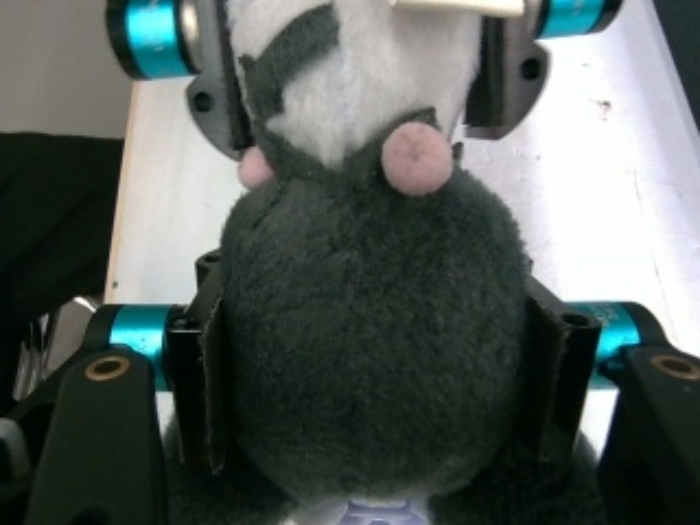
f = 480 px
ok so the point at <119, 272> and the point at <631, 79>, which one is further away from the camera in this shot The point at <631, 79>.
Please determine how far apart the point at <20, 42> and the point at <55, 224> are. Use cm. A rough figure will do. 94 centimetres.
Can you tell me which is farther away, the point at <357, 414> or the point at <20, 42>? The point at <20, 42>.
